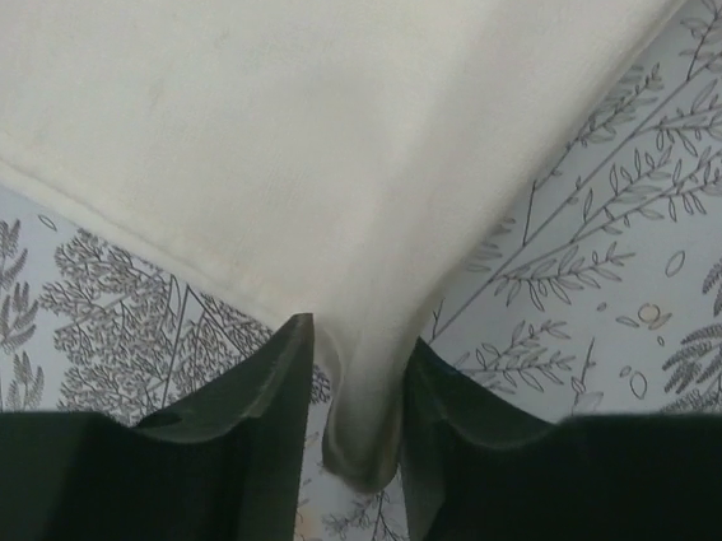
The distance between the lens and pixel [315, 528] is 182 millimetres.
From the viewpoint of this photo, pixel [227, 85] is 150 millimetres away.
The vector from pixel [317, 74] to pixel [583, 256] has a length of 96 millimetres.
